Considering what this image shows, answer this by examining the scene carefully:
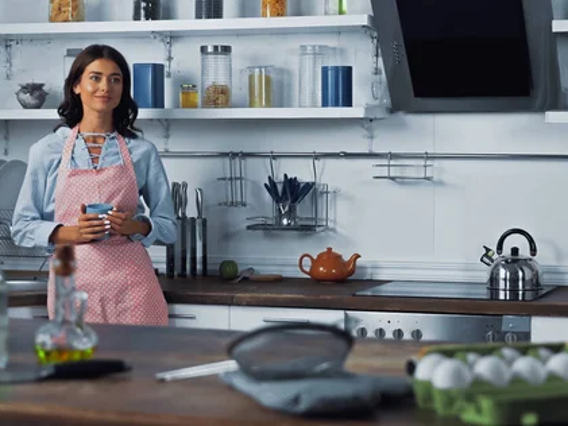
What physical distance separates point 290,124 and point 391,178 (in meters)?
0.50

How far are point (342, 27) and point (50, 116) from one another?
1270 mm

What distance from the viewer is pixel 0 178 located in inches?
199

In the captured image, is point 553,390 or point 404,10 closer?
point 553,390

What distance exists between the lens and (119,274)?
4127mm

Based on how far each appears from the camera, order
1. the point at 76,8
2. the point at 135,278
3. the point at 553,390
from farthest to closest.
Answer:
1. the point at 76,8
2. the point at 135,278
3. the point at 553,390

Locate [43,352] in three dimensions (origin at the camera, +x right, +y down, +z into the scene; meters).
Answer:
(-0.42, 0.25, 2.03)

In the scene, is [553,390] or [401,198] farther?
[401,198]

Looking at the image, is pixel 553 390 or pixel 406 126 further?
pixel 406 126

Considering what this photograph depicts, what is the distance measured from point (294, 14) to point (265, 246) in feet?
3.23

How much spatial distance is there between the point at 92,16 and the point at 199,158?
812mm

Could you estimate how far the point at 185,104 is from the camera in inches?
186

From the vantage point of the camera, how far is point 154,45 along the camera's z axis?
4998 mm

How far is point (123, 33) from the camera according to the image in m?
4.88

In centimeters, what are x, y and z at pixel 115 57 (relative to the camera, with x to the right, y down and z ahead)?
(-63, -58, 428)

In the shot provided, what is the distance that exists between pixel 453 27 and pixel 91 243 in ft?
5.14

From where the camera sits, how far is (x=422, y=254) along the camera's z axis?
15.3ft

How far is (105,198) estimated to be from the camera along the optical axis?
419 cm

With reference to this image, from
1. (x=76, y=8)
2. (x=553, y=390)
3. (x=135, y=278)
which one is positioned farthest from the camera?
(x=76, y=8)

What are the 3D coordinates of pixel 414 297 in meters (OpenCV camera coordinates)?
(0.46, 0.30, 4.04)

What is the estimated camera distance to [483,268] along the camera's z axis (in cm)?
459

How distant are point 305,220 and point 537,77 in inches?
43.7

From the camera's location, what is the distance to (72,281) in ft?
6.45
